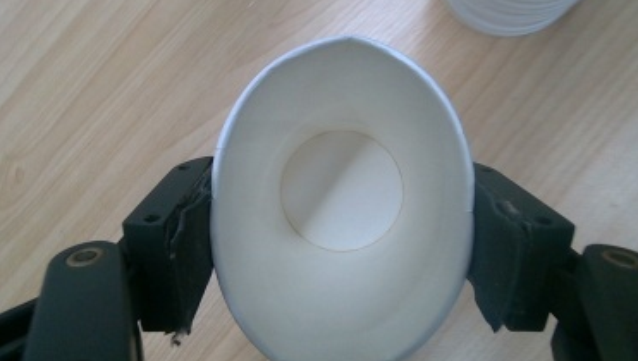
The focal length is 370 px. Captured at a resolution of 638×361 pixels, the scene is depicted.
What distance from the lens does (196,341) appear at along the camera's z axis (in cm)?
20.1

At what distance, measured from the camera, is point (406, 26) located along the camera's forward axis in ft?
0.676

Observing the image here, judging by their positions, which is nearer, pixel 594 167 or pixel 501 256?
pixel 501 256

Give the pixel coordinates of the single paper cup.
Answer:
(339, 196)

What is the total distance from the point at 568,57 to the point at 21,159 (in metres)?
0.315

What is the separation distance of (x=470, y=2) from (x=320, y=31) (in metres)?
0.077

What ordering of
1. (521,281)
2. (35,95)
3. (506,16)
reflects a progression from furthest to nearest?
(35,95), (506,16), (521,281)

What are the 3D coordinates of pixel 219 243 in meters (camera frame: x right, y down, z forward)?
(-0.024, 0.015, 0.089)

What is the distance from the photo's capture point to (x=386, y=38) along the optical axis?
20.6 cm

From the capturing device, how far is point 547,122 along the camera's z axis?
0.195m

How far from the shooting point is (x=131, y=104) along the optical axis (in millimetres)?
217

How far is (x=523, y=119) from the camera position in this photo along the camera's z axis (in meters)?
0.196

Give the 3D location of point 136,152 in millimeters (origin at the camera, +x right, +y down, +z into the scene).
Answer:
(-106, -16, 214)

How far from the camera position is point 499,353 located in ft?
0.614

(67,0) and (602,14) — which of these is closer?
(602,14)

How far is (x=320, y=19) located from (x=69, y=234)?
19.2 centimetres

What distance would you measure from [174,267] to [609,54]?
230mm

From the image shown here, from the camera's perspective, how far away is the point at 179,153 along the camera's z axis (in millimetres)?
212
